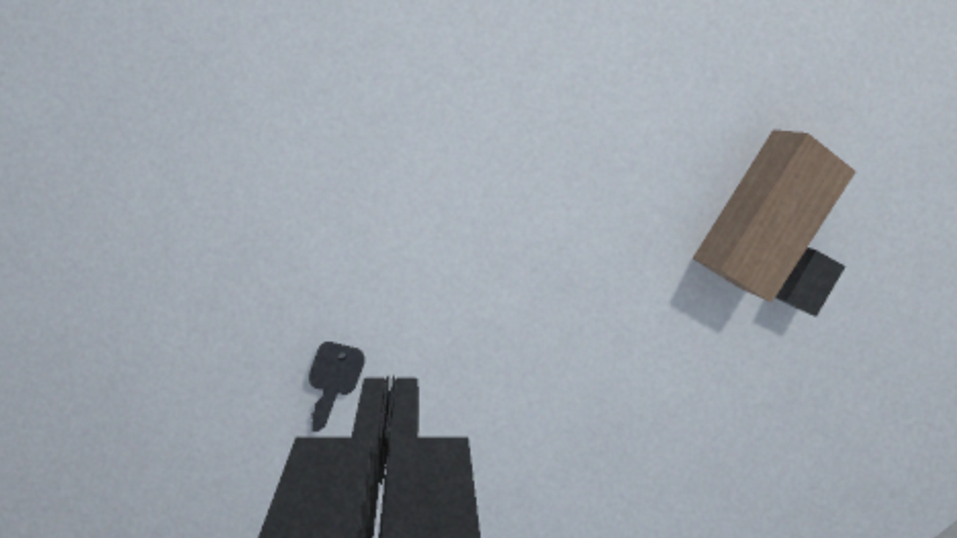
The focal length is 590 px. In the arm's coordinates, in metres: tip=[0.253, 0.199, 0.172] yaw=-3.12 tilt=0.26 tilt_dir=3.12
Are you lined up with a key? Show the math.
Key: pixel (334, 377)
Going straight down, the gripper lands at: (343, 276)
Gap right in the picture ≈ -0.007 m
Gap up in the picture ≈ -0.046 m
Picture right, in the arm's axes = (cos(yaw), sin(yaw)) = (cos(-3.12), sin(-3.12)) = (-1.000, -0.022)
Picture up, in the arm's axes = (-sin(yaw), cos(yaw)) = (0.022, -1.000)
Move = gap right * picture right + gap up * picture up = -0.007 * (-1.000, -0.022) + (-0.046) * (0.022, -1.000) = (0.006, 0.046) m
Goal = tip + move = (0.253, 0.199) + (0.006, 0.046) = (0.259, 0.245) m
Length of the move = sqrt(0.006^2 + 0.046^2) = 0.046 m
Lined up (within 0.02 m)? 0.046 >= 0.02, so no
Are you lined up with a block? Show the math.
Block: pixel (773, 213)
Going straight down, the gripper lands at: (343, 276)
Gap right in the picture ≈ 0.201 m
Gap up in the picture ≈ 0.019 m
Picture right, in the arm's axes = (cos(yaw), sin(yaw)) = (cos(-3.12), sin(-3.12)) = (-1.000, -0.022)
Picture up, in the arm's axes = (-sin(yaw), cos(yaw)) = (0.022, -1.000)
Move = gap right * picture right + gap up * picture up = 0.201 * (-1.000, -0.022) + 0.019 * (0.022, -1.000) = (-0.201, -0.023) m
Goal = tip + move = (0.253, 0.199) + (-0.201, -0.023) = (0.052, 0.176) m
Length of the move = sqrt((-0.201)^2 + (-0.023)^2) = 0.202 m
Lined up (within 0.02 m)? 0.202 >= 0.02, so no
